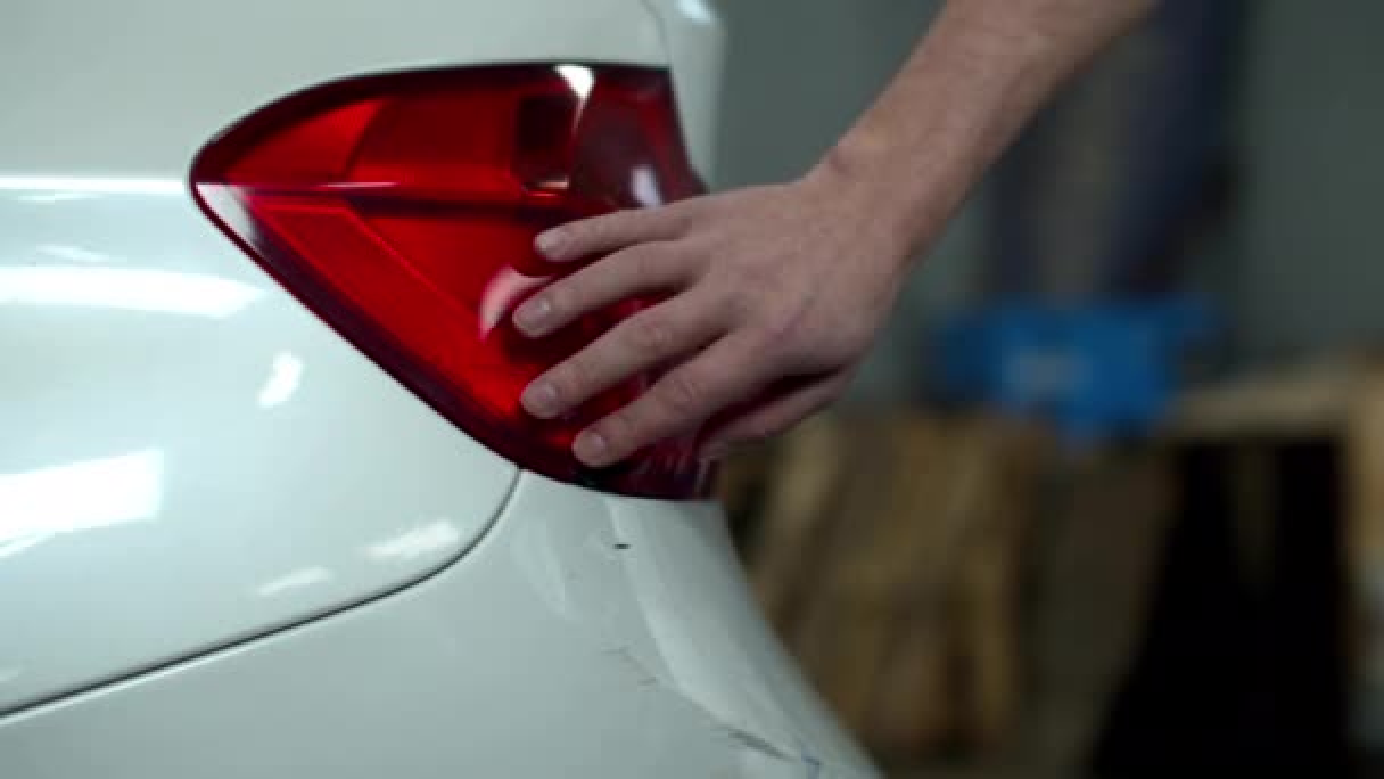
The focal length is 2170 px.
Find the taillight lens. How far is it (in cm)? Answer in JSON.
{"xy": [456, 231], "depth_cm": 95.2}
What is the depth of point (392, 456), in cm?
90.4
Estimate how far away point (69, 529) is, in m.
0.863
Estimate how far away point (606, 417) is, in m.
0.981
